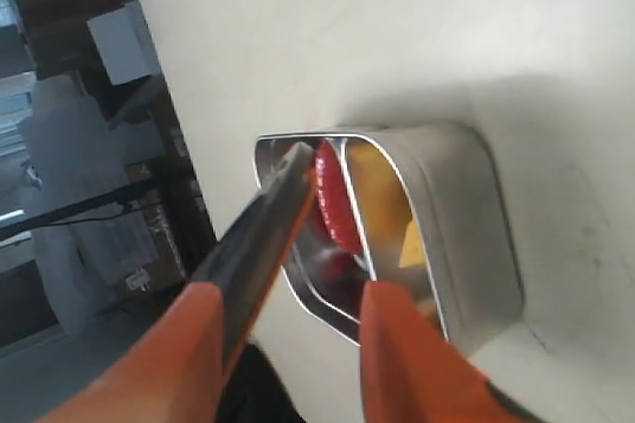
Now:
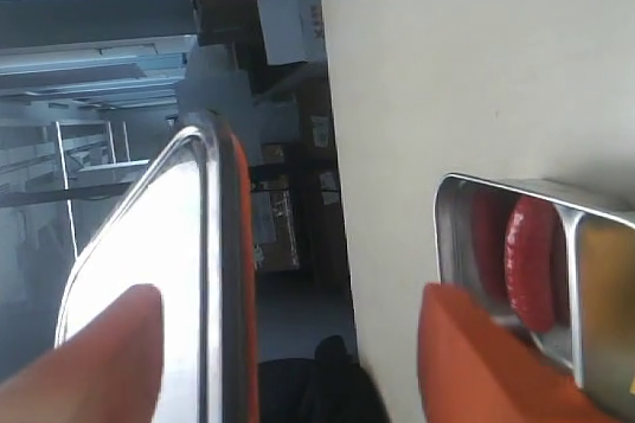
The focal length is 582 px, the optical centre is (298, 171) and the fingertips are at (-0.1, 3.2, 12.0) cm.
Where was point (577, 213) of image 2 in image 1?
[342, 140]
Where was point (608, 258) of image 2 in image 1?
[375, 172]
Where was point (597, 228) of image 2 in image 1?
[358, 148]
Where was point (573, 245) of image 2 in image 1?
[346, 167]
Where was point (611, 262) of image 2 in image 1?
[378, 175]
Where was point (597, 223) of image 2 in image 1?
[357, 144]
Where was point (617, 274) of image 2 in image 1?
[382, 182]
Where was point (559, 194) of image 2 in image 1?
[335, 131]
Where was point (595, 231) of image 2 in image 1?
[358, 152]
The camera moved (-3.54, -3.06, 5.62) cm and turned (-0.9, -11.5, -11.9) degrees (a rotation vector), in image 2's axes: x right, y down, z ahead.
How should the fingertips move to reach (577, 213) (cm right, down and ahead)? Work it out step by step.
Match in image 1: (342, 140)
Lens distortion: small
With the camera's turn undone = (342, 140) rotated by (0.9, 11.5, 11.9) degrees = (469, 152)
Disparity in x = 469 - 577 = -108 px
Pixels from centre = 469 - 298 = 171 px
Depth = (focal length * move right - pixels from centre * move ahead) / disparity = (582 * (-3.54) - 171 * 5.62) / (-108) = (-2060.28 - 961.02) / (-108) = -3021.3 / (-108) = 28.0 cm
Right of the camera = (x - centre x) * depth / focal length = (577 - 298) * 28.0 / 582 = 13.4 cm
Down from the camera = (y - centre y) * depth / focal length = (213 - 171) * 28.0 / 582 = 2.0 cm
Offset = (right, down, depth) - fingertips = (13.4, 2.0, 28.0) - (-0.1, 3.2, 12.0) = (13.5, -1.2, 16.0) cm
Is that point where the fingertips would close? no
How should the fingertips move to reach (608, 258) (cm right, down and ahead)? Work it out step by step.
Match in image 1: (375, 172)
Lens distortion: small
With the camera's turn undone = (375, 172) rotated by (0.9, 11.5, 11.9) degrees = (497, 192)
Disparity in x = 497 - 608 = -111 px
Pixels from centre = 497 - 298 = 199 px
Depth = (focal length * move right - pixels from centre * move ahead) / disparity = (582 * (-3.54) - 199 * 5.62) / (-111) = (-2060.28 - 1118.38) / (-111) = -3178.66 / (-111) = 28.6 cm
Right of the camera = (x - centre x) * depth / focal length = (608 - 298) * 28.6 / 582 = 15.2 cm
Down from the camera = (y - centre y) * depth / focal length = (258 - 171) * 28.6 / 582 = 4.3 cm
Offset = (right, down, depth) - fingertips = (15.2, 4.3, 28.6) - (-0.1, 3.2, 12.0) = (15.3, 1.1, 16.6) cm
Is that point where the fingertips would close? no
